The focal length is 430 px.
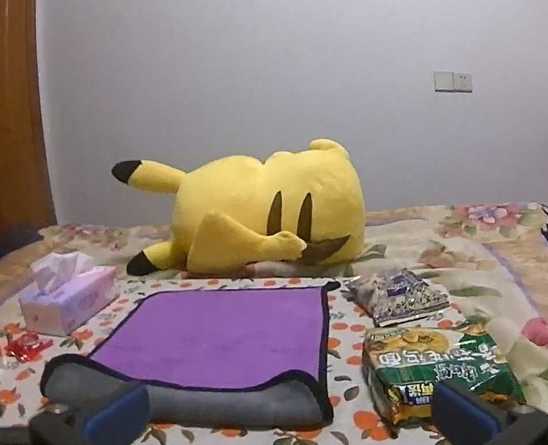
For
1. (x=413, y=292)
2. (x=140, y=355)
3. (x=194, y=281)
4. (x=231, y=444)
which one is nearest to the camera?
(x=231, y=444)

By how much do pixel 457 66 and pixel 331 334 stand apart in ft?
5.17

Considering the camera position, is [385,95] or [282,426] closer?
[282,426]

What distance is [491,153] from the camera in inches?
67.13

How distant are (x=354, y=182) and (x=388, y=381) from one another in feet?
1.64

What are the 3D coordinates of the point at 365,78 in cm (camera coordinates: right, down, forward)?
(37.9, -62.6, 173.1)

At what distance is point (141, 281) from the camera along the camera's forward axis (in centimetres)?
76.4

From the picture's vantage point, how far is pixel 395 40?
1672 millimetres

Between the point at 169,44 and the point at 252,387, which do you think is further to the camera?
the point at 169,44

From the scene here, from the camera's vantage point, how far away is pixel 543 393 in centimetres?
34.6

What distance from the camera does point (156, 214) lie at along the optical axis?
2.01 meters

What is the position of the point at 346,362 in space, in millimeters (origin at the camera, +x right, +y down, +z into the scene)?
(79, 153, 448)

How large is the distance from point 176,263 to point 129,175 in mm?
216

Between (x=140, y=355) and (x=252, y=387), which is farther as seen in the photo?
(x=140, y=355)

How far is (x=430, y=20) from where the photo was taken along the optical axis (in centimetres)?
162.4

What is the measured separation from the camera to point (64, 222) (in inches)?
82.86

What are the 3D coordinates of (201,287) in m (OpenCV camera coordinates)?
(-0.124, 0.108, 0.712)

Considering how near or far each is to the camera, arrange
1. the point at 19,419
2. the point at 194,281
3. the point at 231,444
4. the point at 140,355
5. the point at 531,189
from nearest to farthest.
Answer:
1. the point at 231,444
2. the point at 19,419
3. the point at 140,355
4. the point at 194,281
5. the point at 531,189

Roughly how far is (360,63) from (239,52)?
0.52 metres

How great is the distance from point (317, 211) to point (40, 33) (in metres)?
2.01

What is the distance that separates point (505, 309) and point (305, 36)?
1.51 metres

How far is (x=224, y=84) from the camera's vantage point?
1.82m

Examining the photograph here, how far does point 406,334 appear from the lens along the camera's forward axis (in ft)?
1.37
